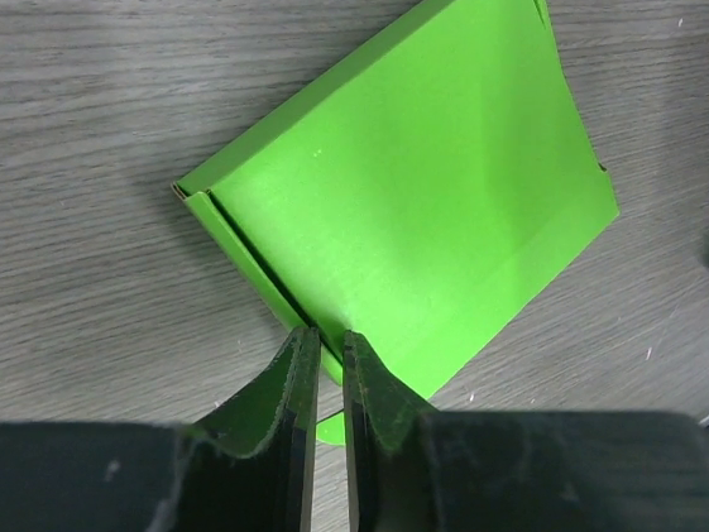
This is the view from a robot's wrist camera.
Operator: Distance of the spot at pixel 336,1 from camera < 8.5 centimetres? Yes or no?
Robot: No.
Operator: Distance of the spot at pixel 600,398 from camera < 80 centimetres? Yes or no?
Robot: Yes.
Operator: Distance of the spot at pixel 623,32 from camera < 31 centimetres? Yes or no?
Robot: Yes.
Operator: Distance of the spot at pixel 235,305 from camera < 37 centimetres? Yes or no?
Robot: Yes.
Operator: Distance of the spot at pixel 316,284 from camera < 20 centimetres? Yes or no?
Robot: Yes.
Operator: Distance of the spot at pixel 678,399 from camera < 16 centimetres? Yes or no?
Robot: No.
